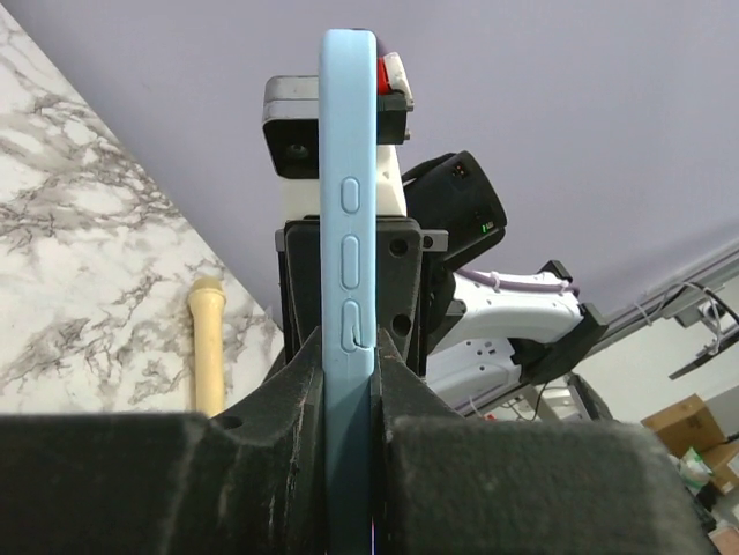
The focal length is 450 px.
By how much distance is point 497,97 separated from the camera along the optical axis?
66.7 cm

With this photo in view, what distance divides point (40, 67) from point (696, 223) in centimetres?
101.3

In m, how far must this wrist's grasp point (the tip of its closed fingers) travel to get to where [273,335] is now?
0.631

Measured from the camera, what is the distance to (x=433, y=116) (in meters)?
0.687

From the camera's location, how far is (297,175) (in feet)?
0.684

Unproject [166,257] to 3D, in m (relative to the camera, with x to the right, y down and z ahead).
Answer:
(-0.291, -0.036, 0.637)

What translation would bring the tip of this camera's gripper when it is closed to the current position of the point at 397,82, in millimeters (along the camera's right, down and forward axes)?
(16, -98, 28)

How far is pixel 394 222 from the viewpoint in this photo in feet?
0.627

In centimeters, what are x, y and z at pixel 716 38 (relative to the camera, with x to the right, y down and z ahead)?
(46.9, -33.3, 61.1)

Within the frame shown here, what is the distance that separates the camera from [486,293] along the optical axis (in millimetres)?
394

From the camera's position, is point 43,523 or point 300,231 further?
point 300,231

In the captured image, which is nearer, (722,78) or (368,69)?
(368,69)

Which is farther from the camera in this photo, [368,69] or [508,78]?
[508,78]

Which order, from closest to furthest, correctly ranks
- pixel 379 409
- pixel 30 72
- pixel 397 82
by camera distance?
pixel 379 409 < pixel 397 82 < pixel 30 72

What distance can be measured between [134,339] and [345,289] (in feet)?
1.596

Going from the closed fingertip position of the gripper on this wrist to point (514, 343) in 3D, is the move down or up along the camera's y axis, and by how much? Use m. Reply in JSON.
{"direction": "down", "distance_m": 0.050}

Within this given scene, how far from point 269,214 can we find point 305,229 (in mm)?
607

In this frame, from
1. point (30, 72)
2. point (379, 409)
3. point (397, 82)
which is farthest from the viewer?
point (30, 72)

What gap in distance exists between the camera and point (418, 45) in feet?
2.141

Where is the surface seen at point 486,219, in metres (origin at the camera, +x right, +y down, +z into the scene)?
(0.069, -0.038, 0.272)

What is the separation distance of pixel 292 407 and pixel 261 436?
0.061 ft

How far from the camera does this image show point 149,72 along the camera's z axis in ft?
2.304

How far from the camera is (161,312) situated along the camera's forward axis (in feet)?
1.846

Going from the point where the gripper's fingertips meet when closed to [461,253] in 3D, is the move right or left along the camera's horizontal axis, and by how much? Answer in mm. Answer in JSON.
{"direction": "right", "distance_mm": 65}

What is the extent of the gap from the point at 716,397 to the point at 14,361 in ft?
10.099

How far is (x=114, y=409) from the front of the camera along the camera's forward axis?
0.435 m

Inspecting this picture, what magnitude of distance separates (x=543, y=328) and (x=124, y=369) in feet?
1.428
